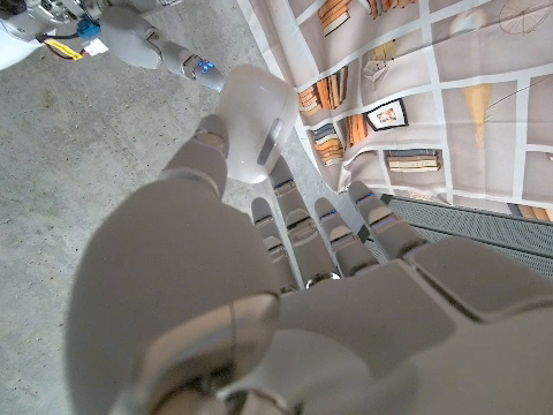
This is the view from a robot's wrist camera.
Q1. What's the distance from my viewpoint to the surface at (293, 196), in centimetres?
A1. Approximately 14.7 centimetres

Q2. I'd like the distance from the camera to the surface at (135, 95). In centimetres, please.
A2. Approximately 71.7 centimetres

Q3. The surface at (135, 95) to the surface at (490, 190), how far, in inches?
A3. Approximately 38.7 inches

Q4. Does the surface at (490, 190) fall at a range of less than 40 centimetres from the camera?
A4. Nope

